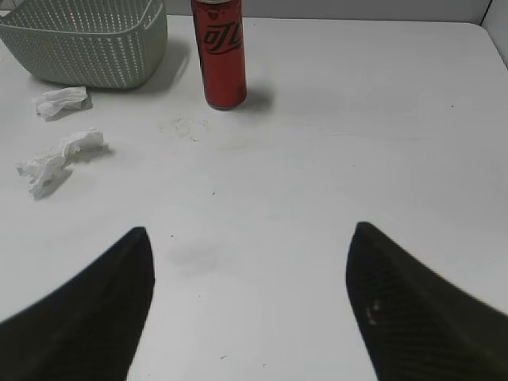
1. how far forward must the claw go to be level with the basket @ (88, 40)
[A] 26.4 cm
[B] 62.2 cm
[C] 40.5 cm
C
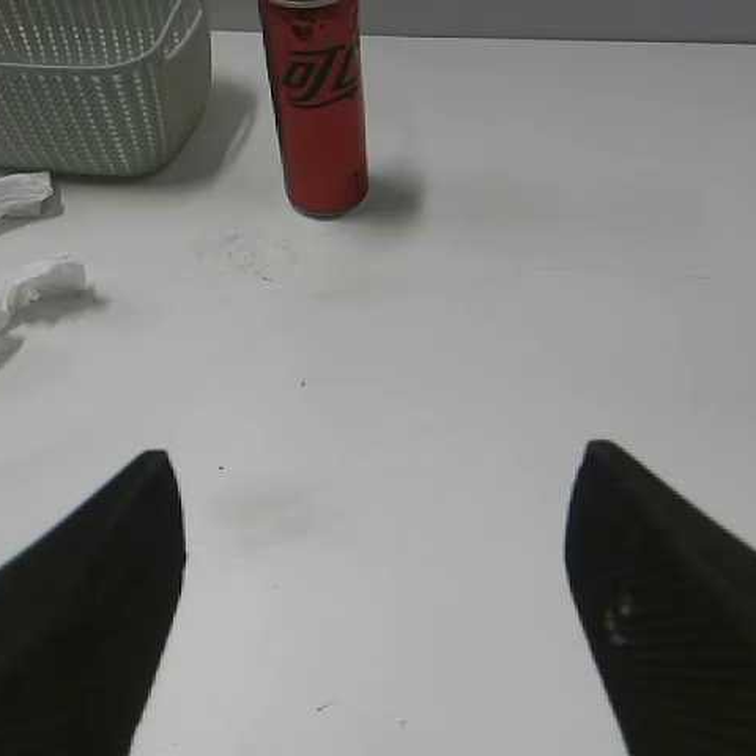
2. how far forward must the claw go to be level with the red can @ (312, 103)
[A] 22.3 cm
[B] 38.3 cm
B
